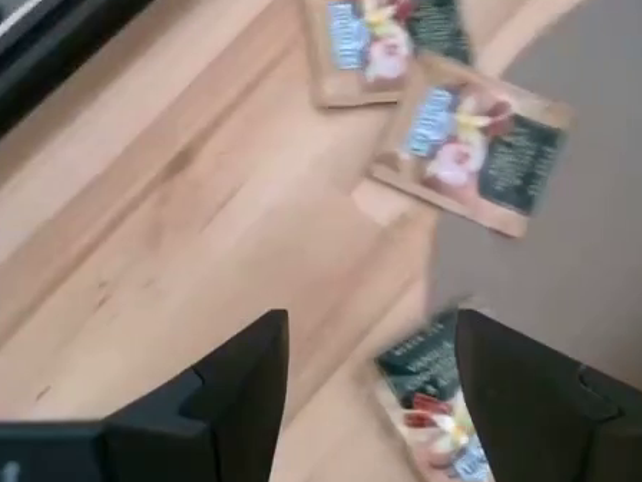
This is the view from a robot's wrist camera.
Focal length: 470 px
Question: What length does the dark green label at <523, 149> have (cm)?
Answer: 4.2 cm.

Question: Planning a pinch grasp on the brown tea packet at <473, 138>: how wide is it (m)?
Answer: Close to 0.075 m.

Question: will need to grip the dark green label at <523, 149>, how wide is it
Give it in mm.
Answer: Around 29 mm, I'd say.

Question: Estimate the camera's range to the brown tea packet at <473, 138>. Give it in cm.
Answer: Approximately 21.0 cm.

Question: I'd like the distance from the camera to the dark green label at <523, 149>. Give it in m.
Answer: Roughly 0.211 m.

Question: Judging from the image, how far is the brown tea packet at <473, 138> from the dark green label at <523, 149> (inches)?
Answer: Best guess: 0.9 in.

